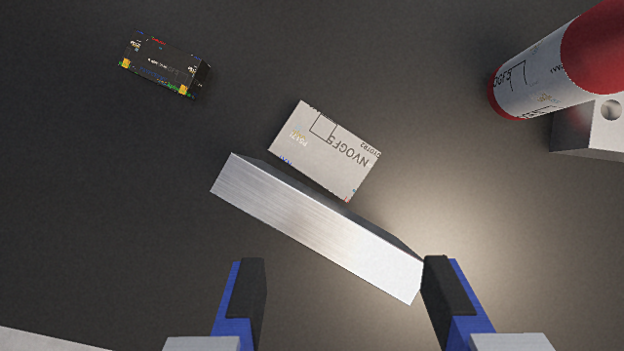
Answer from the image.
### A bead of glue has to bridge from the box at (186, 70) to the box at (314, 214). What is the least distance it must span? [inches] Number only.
3.8

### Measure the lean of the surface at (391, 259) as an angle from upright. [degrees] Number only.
90

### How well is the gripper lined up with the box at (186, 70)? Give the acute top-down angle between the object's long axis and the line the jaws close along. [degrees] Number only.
26

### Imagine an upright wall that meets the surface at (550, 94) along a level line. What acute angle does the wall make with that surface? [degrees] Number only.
0

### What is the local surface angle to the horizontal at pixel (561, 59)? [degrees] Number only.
89

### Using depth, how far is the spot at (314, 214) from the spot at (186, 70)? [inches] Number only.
8.3

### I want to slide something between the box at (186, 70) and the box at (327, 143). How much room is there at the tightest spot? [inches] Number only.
3.9

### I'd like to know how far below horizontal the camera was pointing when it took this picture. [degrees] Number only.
88

